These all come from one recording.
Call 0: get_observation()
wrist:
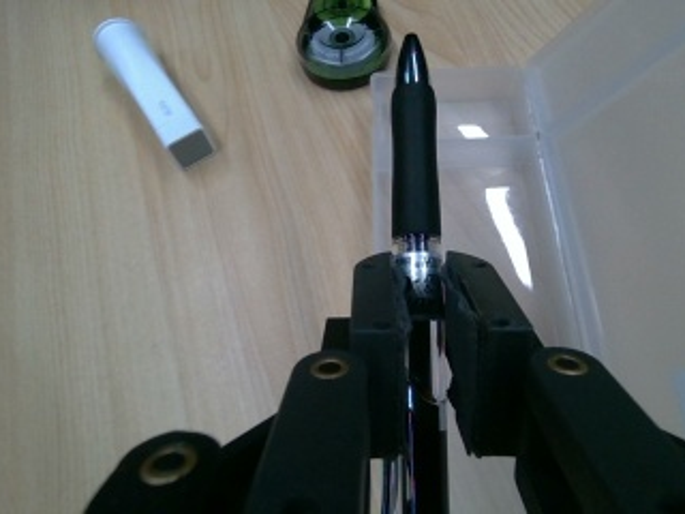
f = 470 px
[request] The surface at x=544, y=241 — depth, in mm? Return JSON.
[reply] {"answer_mm": 192}
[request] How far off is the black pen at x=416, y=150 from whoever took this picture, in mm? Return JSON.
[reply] {"answer_mm": 107}
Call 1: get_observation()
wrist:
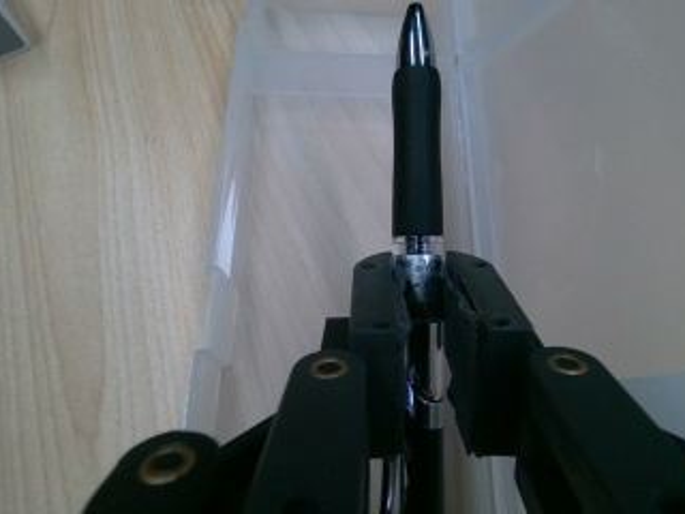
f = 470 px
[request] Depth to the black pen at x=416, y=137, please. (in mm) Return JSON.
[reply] {"answer_mm": 103}
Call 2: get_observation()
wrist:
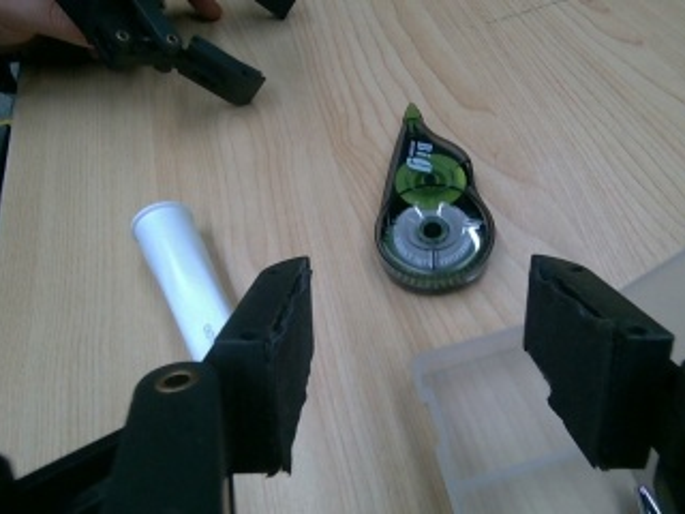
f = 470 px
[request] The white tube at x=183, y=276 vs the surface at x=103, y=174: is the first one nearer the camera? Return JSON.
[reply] {"answer": true}
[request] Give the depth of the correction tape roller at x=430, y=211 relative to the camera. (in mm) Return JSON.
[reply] {"answer_mm": 192}
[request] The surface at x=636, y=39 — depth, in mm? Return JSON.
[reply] {"answer_mm": 244}
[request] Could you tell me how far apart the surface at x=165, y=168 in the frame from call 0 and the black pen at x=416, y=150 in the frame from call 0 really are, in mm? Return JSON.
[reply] {"answer_mm": 163}
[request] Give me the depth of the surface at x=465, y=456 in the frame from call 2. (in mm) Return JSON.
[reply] {"answer_mm": 156}
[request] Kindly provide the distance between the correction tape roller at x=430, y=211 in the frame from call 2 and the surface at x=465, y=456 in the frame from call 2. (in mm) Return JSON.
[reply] {"answer_mm": 95}
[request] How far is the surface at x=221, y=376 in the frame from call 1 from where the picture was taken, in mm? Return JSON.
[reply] {"answer_mm": 134}
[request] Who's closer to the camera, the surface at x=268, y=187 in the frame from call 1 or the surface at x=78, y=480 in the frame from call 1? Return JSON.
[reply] {"answer": "surface at x=78, y=480 in the frame from call 1"}
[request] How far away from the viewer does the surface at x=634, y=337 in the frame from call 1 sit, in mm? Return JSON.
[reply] {"answer_mm": 136}
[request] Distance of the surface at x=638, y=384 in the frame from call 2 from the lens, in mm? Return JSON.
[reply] {"answer_mm": 66}
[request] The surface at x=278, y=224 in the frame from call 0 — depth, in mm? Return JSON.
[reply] {"answer_mm": 212}
